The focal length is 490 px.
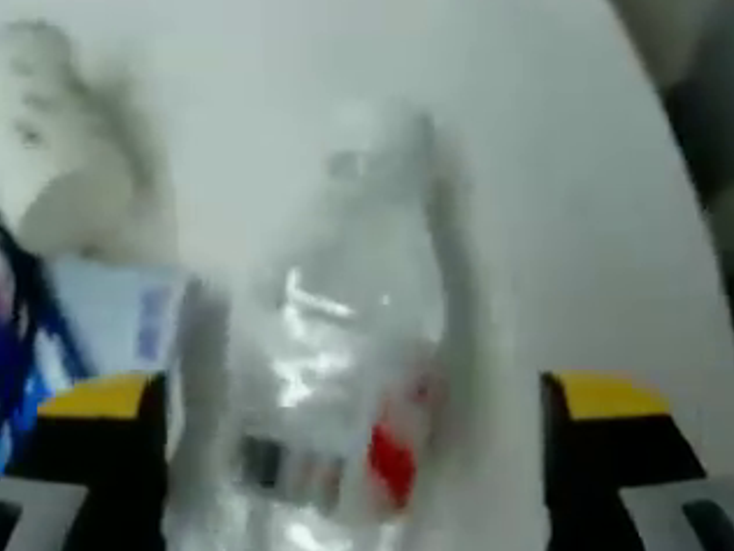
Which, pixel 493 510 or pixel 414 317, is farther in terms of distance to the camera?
pixel 493 510

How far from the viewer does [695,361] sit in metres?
0.14

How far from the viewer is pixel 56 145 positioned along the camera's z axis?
0.14 m

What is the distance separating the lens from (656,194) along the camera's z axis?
0.16m

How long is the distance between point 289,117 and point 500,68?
0.09 meters

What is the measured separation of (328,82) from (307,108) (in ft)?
0.04

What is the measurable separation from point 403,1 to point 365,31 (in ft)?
0.07

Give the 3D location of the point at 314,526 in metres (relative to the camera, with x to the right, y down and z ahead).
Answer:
(-0.017, 0.090, 0.158)

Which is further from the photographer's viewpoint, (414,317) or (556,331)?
(556,331)

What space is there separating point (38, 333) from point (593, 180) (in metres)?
0.22

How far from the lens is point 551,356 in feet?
0.51

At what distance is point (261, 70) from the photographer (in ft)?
0.62

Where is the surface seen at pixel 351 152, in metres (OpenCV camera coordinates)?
(-0.004, -0.035, 0.137)

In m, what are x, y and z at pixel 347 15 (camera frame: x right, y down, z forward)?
(-0.008, -0.109, 0.187)

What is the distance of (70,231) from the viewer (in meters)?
0.17

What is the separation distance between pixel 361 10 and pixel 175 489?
208 millimetres

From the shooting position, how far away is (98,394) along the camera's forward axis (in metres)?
0.09

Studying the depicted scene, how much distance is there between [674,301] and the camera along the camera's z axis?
15.0 centimetres

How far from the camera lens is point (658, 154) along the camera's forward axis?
0.16 metres

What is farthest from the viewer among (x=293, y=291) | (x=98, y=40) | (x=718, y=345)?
(x=98, y=40)

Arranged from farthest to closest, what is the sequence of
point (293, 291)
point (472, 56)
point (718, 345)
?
point (472, 56), point (718, 345), point (293, 291)

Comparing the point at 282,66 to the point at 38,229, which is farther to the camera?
the point at 282,66

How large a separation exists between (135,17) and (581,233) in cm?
23.1
